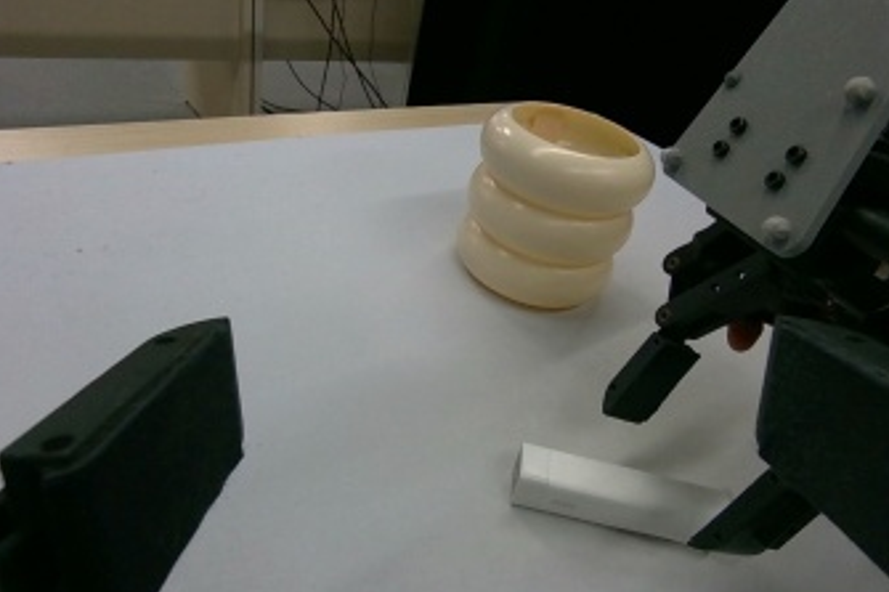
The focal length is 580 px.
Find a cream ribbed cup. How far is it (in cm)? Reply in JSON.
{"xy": [561, 181], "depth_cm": 30.1}
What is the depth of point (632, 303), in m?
0.389
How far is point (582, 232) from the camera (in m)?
0.318
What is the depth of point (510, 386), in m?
0.300
